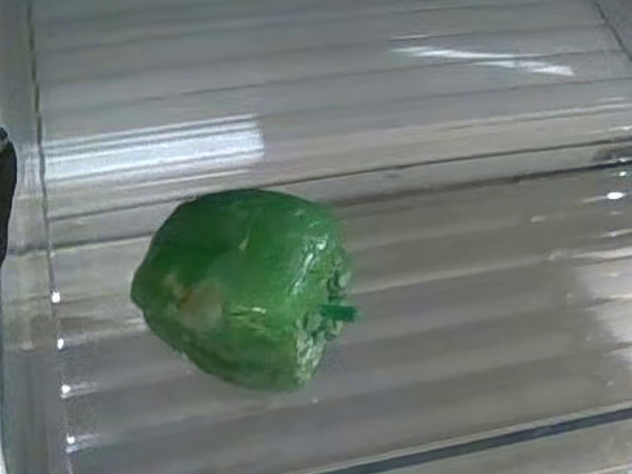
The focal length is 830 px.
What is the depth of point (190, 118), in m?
0.43
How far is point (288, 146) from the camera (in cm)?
43.4
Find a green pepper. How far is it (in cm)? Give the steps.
Pixel: (247, 287)
Edge pixels: (191, 361), (311, 201)
Size in the image = √((311 - 191)² + (361 - 201)²) = 200 px
Real size ≈ 7.3 cm
Depth = focal length × real size / size in the image = 830 × 7.3 / 200 = 30.3 cm
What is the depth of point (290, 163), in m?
0.44
